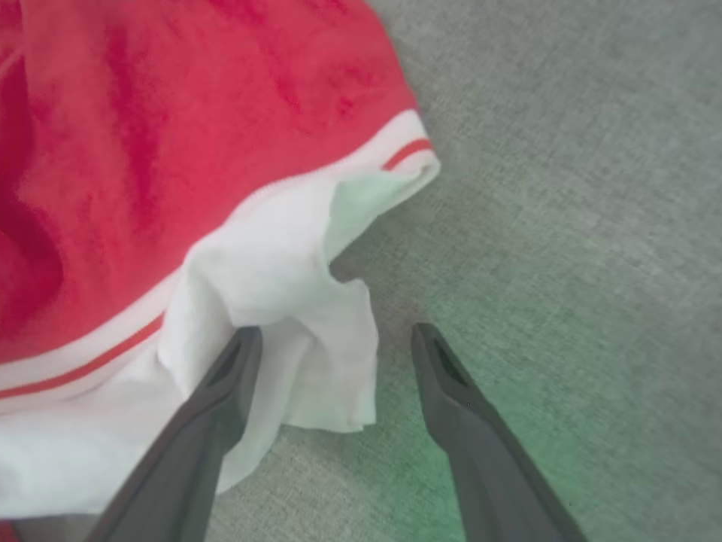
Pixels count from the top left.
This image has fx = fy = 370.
Taking 20 cm as the threshold, is pixel <479, 423> beyond it from the camera?
(a) Yes (b) No
Answer: b
how far away is pixel <681, 509> from the camera in this shot
(a) 124.9 cm (b) 11.9 cm (c) 26.1 cm (d) 57.1 cm
Answer: b
Pixel <712, 508> is less than 10 cm from camera, true?
(a) No (b) Yes
Answer: a
Compute the depth of pixel <720, 37> in camera coordinates.
(a) 5.8 cm (b) 12.5 cm
Answer: b
Distance of pixel <720, 328> from the lens?
(a) 12.0 cm (b) 6.1 cm
Answer: a
How far apart are pixel <712, 508> and pixel <720, 328> in real space, point to point?
(a) 5.7 cm (b) 8.7 cm
Answer: a
I want to know how far pixel <553, 337> is from the camera.
(a) 12.1 cm (b) 22.0 cm
Answer: a
